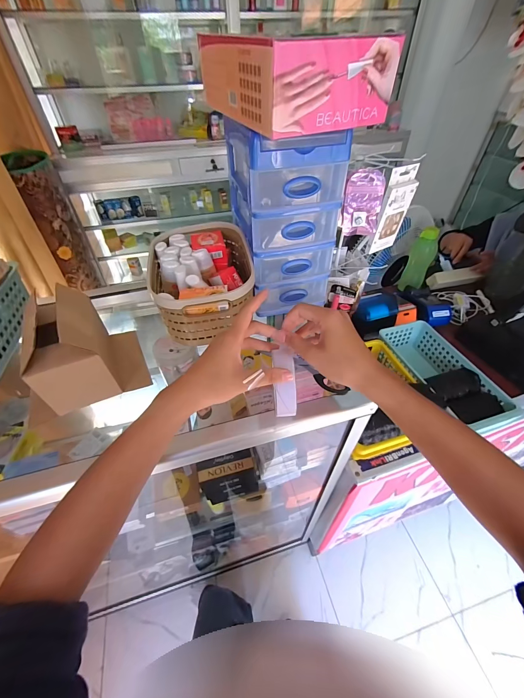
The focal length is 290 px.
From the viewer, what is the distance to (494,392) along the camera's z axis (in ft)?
1.967

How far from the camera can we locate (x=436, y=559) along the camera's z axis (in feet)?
3.615

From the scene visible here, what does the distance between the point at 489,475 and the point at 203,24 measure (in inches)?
75.01

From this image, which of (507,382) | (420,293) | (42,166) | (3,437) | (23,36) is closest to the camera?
(3,437)

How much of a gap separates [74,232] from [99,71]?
0.816m

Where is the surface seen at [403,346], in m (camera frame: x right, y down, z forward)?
(0.389, -0.007, 0.799)

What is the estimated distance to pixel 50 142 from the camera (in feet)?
4.474

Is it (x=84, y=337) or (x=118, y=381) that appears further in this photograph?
(x=118, y=381)

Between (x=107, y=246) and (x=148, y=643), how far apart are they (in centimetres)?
188.2

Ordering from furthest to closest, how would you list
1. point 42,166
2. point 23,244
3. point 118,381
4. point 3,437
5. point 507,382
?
point 42,166 > point 23,244 > point 507,382 > point 3,437 > point 118,381

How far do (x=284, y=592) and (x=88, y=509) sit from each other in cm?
116.1

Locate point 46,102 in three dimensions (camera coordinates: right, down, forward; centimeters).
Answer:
(-104.6, -119.6, 141.0)

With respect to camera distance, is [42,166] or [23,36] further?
[23,36]

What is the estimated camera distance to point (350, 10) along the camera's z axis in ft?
4.729

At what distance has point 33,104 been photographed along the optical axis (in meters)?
1.262

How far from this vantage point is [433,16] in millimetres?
1424

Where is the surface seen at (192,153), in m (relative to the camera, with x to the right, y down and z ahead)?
(-0.346, -0.976, 1.451)

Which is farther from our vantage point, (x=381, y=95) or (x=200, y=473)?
(x=200, y=473)

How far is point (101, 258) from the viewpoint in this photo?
183.0cm

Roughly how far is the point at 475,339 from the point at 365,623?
3.322 feet

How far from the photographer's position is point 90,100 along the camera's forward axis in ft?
4.719

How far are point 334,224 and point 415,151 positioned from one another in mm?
2061

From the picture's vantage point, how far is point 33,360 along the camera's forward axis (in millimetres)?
323
